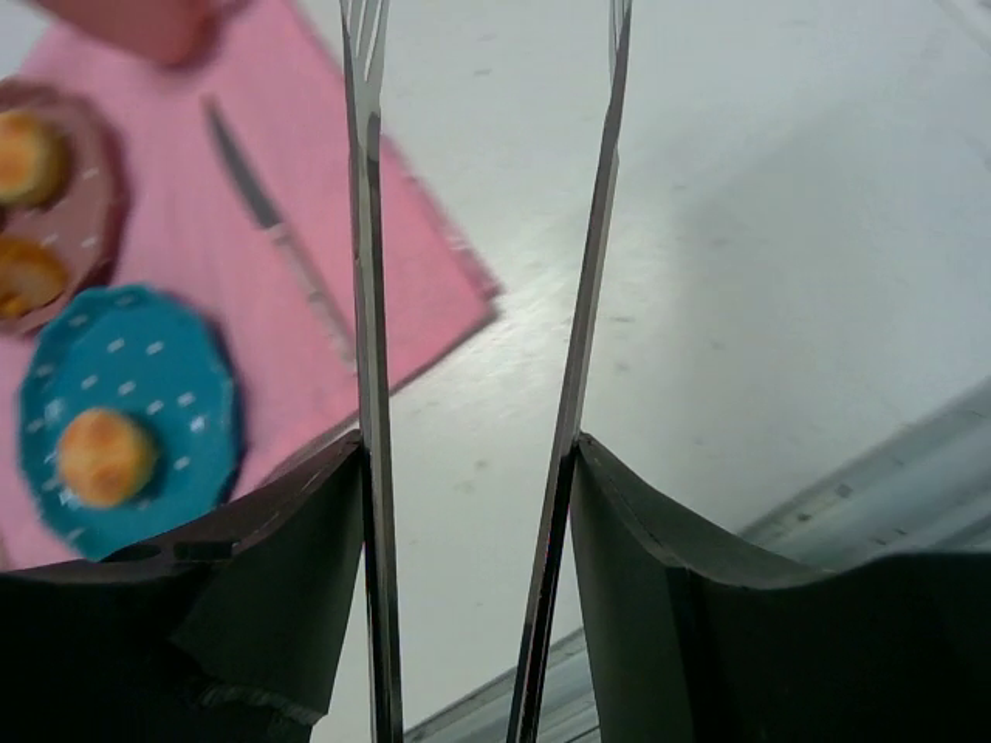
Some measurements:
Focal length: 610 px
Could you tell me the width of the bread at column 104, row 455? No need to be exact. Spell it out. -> Sixty-two millimetres.
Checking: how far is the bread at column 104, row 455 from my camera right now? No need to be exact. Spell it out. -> Three hundred eighty-four millimetres.
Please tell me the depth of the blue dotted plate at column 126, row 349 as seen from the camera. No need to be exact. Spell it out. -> Four hundred twenty-three millimetres.
